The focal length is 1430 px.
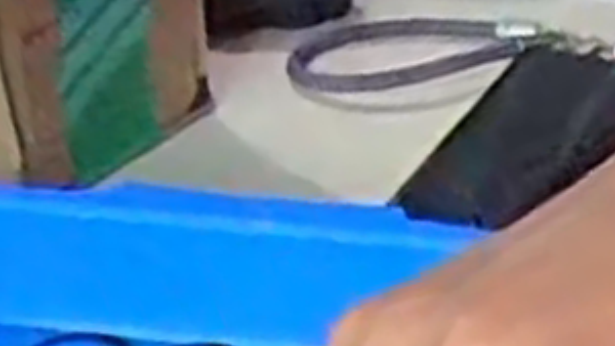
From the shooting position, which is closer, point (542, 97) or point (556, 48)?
point (542, 97)

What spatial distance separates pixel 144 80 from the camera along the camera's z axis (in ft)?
1.81

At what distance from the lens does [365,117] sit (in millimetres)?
573

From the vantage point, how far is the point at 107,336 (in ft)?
1.45

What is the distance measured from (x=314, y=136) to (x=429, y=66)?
55 mm

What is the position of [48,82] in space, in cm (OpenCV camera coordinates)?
(-8.9, -3.1, 50.4)

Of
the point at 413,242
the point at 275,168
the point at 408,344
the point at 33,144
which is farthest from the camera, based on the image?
the point at 275,168

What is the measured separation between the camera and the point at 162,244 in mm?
424

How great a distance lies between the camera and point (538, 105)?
0.54m

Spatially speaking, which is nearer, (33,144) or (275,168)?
(33,144)

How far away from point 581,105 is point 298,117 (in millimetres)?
111

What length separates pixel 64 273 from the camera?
0.43m

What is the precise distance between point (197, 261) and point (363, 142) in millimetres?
163

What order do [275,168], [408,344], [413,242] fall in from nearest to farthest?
[408,344] < [413,242] < [275,168]

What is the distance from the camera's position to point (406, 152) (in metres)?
0.57

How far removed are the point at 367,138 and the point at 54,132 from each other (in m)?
0.13

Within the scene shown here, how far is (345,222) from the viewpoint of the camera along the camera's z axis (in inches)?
16.27

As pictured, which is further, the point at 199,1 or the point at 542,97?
the point at 199,1

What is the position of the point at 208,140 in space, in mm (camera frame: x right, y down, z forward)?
(-39, -13, 566)

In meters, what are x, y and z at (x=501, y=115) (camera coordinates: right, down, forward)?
(0.073, -0.022, 0.538)

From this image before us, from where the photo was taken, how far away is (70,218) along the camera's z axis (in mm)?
429

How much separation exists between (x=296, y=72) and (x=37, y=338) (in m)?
0.19
